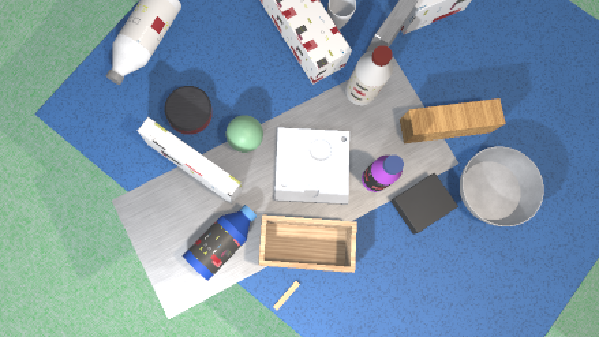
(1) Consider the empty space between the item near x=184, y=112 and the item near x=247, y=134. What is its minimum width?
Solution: Around 1.5 inches.
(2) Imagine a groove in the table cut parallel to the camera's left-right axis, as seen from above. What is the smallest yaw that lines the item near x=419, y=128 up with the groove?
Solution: Around 8°.
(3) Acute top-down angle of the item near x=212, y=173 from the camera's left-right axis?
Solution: Around 35°.
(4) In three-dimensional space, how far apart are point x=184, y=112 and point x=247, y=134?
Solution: Around 5.0 inches.
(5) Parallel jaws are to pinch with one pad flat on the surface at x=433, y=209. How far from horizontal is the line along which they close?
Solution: Around 90°.
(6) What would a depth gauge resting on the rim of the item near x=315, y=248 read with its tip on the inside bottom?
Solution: Around 2.2 inches.
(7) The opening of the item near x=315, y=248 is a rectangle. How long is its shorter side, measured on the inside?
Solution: Around 2.6 inches.
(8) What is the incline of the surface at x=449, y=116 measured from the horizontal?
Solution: Around 0°.
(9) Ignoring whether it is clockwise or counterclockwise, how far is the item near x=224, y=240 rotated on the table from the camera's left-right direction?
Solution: Around 47°.
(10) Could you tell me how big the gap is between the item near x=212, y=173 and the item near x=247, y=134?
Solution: Around 2.0 inches.
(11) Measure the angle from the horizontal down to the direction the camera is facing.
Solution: Around 77°.
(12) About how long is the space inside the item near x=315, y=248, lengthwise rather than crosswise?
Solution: Around 5.6 inches.
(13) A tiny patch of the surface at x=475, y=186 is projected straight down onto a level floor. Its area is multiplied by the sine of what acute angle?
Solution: Around 90°.
